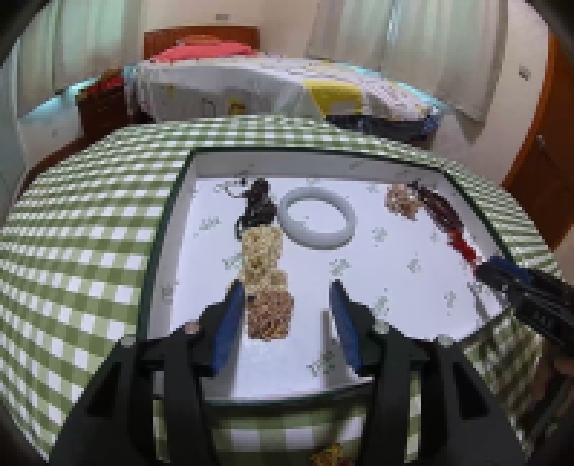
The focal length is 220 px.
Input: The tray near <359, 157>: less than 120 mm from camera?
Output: nope
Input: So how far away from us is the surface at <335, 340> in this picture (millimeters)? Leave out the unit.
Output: 123
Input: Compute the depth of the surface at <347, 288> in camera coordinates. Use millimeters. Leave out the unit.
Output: 151
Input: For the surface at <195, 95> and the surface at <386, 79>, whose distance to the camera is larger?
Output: surface at <386, 79>
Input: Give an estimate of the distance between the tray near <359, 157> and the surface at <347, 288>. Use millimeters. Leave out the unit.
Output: 155
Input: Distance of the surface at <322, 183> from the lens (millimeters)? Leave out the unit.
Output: 235
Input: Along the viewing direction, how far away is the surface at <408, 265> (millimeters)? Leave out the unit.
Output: 171
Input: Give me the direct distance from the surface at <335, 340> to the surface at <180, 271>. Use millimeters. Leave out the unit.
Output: 114
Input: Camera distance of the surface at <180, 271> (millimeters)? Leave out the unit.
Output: 142
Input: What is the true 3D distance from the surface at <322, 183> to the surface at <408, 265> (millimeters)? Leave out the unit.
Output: 124
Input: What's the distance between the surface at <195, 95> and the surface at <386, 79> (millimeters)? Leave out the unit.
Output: 1460
